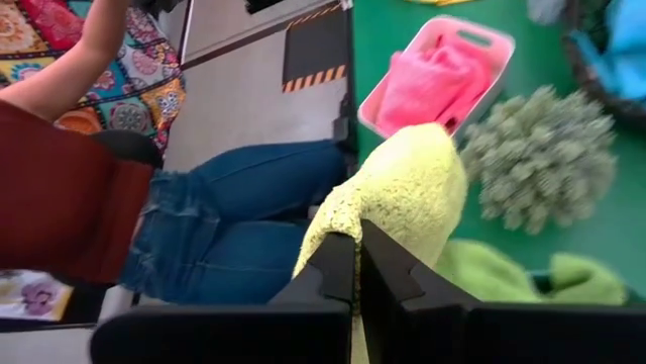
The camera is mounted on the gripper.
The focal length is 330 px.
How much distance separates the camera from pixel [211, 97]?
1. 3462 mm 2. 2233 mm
2
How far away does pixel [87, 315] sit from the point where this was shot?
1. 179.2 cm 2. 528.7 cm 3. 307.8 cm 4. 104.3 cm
1
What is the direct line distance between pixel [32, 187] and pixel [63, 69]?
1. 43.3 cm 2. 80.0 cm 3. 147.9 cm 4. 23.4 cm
4
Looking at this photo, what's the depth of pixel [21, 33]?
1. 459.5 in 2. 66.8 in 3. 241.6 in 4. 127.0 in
2
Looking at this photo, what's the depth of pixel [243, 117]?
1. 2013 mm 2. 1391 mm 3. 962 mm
1
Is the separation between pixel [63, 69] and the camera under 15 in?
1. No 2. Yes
1
